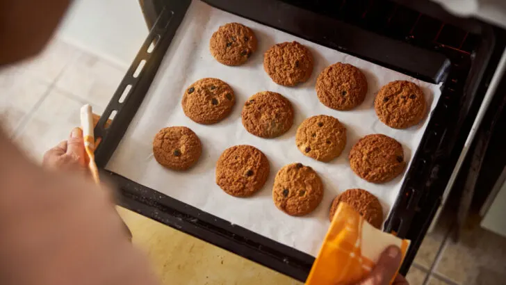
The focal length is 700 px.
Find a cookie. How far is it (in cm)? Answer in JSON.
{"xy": [377, 158], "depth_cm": 87.0}
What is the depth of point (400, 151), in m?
0.873
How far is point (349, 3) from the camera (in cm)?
84.8
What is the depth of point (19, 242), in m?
0.457
